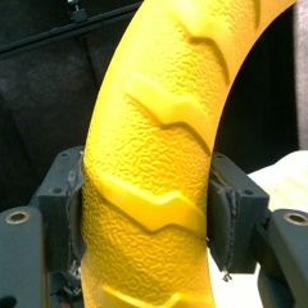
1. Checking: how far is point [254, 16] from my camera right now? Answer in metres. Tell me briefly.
Seen from the camera, point [254, 16] lies at a depth of 0.083 m.
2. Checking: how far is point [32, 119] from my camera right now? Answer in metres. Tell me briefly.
Seen from the camera, point [32, 119] lies at a depth of 1.043 m.
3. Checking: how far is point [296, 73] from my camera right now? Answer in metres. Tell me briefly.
Seen from the camera, point [296, 73] lies at a depth of 1.321 m.
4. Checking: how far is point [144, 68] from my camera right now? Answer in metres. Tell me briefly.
Seen from the camera, point [144, 68] lies at a depth of 0.076 m.
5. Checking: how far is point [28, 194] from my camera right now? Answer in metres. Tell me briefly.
Seen from the camera, point [28, 194] lies at a depth of 1.144 m.
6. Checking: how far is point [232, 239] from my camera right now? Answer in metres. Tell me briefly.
Seen from the camera, point [232, 239] lies at a depth of 0.081 m.
